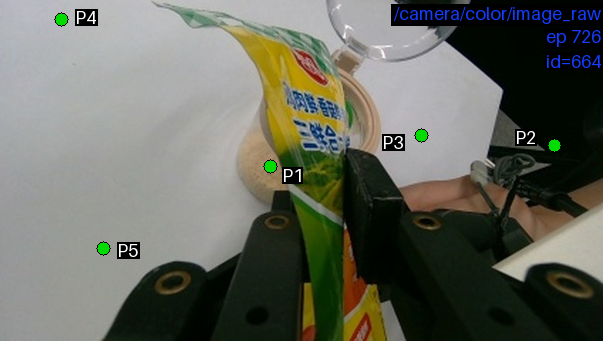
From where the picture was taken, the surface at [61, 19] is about 0.25m away.
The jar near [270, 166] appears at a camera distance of 0.24m.
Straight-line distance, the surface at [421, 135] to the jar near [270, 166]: 0.20m.
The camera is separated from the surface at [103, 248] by 0.20m.
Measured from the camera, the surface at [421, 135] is 0.35m away.
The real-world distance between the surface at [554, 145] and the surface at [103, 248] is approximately 1.61m.
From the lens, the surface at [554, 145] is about 1.28m away.
